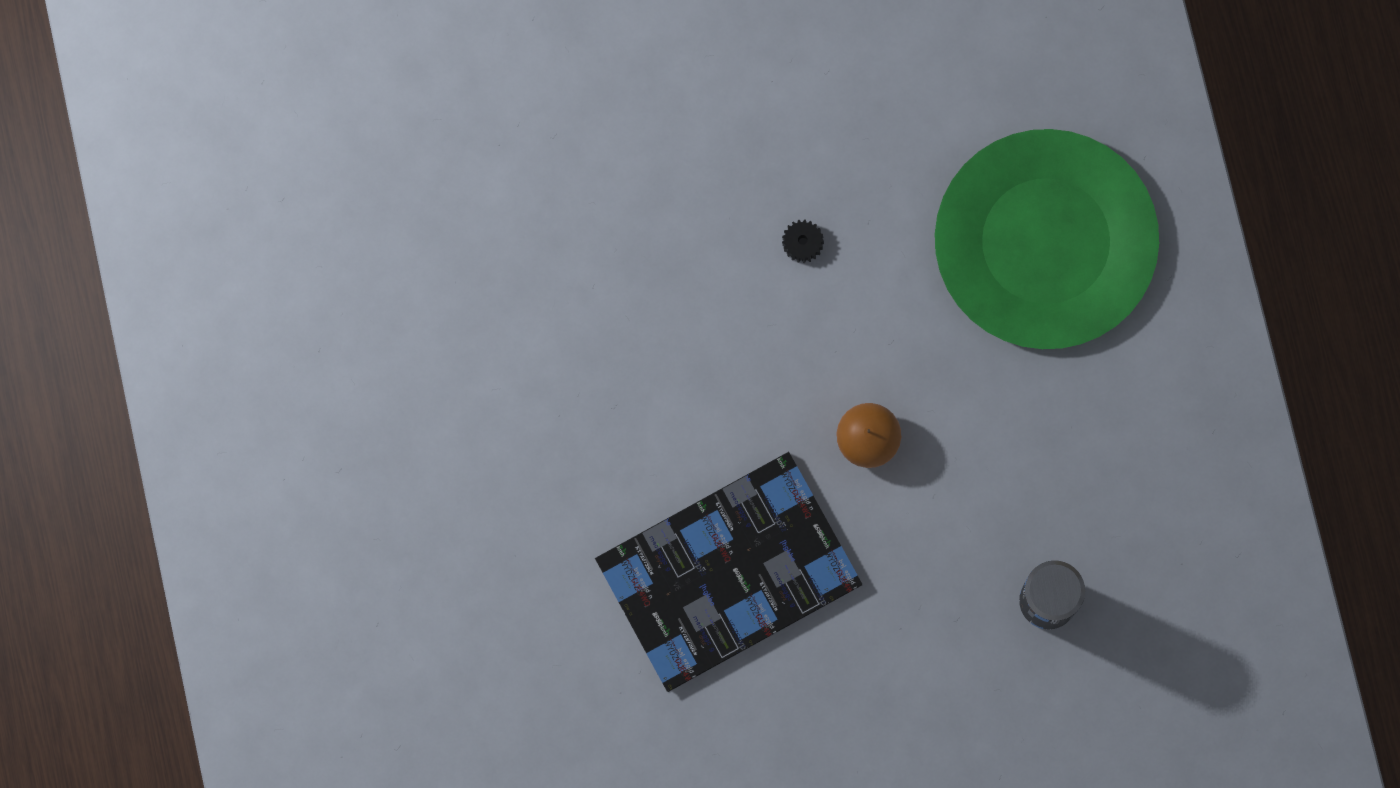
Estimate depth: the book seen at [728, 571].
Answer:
Approximately 3.03 m.
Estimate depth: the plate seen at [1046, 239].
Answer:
Approximately 3.07 m.
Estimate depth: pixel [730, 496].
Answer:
Approximately 3.04 m.
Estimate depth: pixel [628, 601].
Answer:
Approximately 3.04 m.
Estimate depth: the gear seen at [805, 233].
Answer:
Approximately 3.07 m.
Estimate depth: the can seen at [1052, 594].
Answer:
Approximately 2.90 m.
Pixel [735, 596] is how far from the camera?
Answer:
3.03 m or so.
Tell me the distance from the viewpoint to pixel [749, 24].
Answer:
3.12 m.
